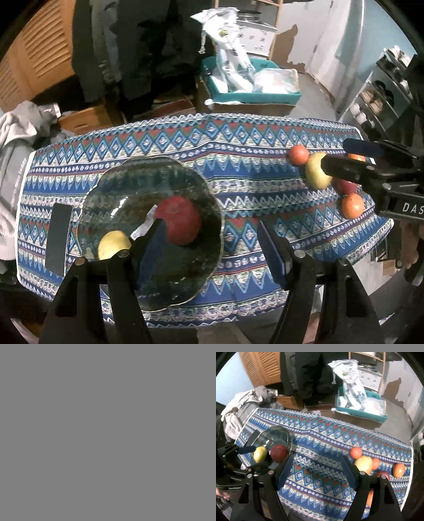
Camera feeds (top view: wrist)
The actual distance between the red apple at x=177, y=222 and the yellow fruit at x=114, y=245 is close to 100mm.
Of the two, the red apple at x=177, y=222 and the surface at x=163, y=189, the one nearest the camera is the red apple at x=177, y=222.
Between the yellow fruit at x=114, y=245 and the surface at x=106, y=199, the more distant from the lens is the surface at x=106, y=199.
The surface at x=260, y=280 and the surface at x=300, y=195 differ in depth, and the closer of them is the surface at x=260, y=280.
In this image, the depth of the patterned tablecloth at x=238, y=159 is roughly 303mm.
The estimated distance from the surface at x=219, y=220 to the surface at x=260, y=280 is 115mm.
